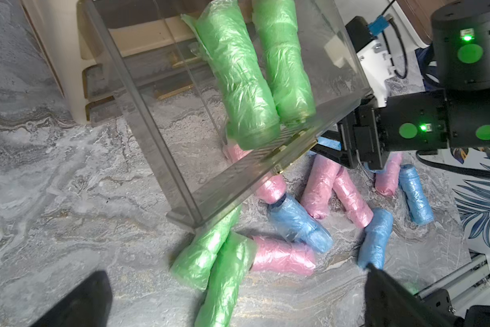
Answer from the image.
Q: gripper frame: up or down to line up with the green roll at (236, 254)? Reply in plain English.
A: For pointing at the green roll at (236, 254), the required vertical shift in gripper coordinates is down.
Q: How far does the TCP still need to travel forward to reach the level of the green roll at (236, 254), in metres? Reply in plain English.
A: In the gripper's forward direction, the gap from the tips to the green roll at (236, 254) measures 0.171 m.
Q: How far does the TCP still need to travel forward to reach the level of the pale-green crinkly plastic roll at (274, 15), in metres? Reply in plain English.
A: In the gripper's forward direction, the gap from the tips to the pale-green crinkly plastic roll at (274, 15) measures 0.184 m.
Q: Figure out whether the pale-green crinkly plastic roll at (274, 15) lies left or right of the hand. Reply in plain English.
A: To center on the pale-green crinkly plastic roll at (274, 15), the arm must translate right.
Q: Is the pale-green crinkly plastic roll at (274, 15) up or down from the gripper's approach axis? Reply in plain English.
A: For pointing at the pale-green crinkly plastic roll at (274, 15), the required vertical shift in the gripper frame is up.
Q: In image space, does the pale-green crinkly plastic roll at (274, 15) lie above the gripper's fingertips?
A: Yes.
